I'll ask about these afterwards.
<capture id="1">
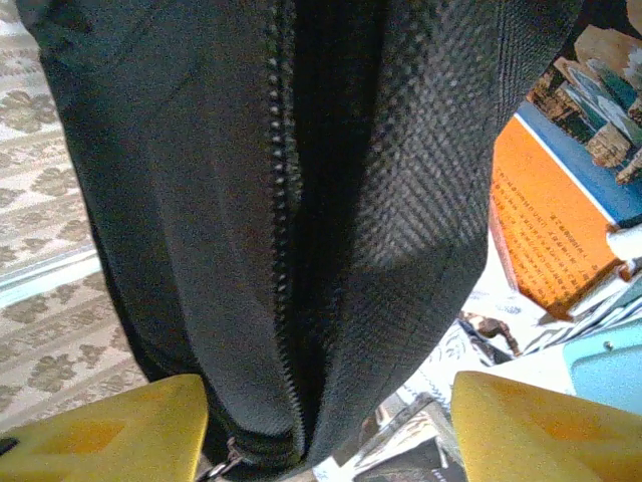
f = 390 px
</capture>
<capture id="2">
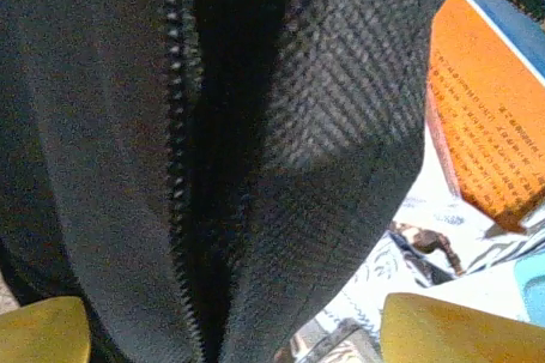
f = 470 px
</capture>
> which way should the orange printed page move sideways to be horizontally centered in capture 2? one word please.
left
